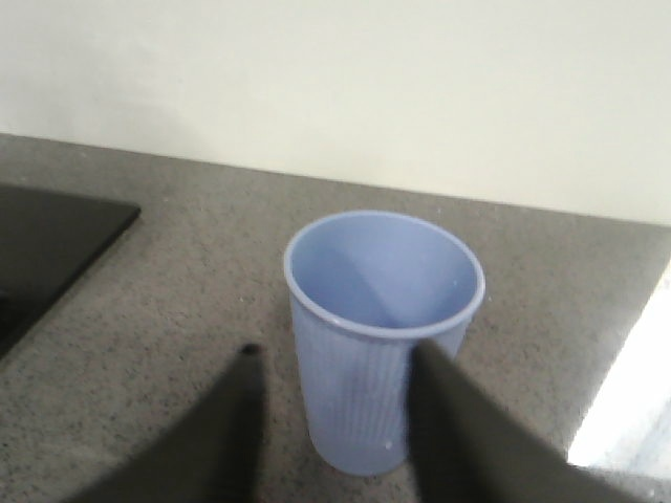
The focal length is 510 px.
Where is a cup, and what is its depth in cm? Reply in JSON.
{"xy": [381, 282], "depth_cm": 24.8}
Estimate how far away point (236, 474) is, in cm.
8.1
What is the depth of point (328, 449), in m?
0.233
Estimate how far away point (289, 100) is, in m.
0.460
